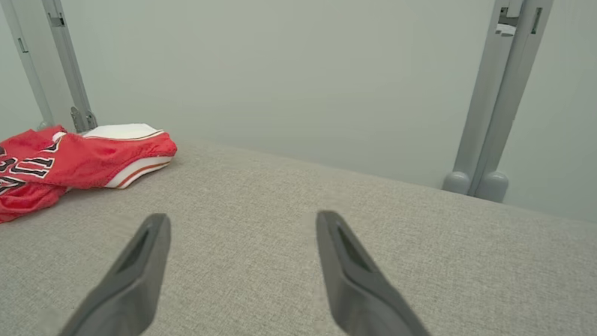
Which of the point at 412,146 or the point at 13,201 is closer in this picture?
the point at 13,201

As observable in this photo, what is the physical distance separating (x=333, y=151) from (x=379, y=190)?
363mm

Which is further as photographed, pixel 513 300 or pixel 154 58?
pixel 154 58

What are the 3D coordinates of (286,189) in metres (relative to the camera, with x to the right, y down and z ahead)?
(-0.012, 0.022, 0.387)

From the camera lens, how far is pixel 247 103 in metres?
0.78

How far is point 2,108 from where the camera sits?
0.77 m

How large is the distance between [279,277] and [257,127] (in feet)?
1.82

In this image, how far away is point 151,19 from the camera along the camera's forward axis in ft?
2.54

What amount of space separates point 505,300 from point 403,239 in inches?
3.17

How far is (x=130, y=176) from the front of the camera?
1.243 feet

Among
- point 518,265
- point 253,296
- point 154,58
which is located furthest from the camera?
point 154,58

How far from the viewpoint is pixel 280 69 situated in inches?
28.37

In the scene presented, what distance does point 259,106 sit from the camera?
0.77m

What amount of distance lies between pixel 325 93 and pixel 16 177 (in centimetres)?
52.3

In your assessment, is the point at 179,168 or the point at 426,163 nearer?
the point at 179,168

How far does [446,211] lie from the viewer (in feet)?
1.21

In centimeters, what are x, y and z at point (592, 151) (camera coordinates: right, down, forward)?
(42.8, -2.2, 61.2)

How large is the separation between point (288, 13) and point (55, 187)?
1.613 feet

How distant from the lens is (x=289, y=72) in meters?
0.71

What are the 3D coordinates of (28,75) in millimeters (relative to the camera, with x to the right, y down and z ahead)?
(-663, -235, 821)

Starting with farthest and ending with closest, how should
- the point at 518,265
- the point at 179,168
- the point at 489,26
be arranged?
the point at 489,26
the point at 179,168
the point at 518,265

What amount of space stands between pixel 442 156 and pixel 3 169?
0.65m

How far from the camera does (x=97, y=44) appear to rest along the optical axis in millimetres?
864
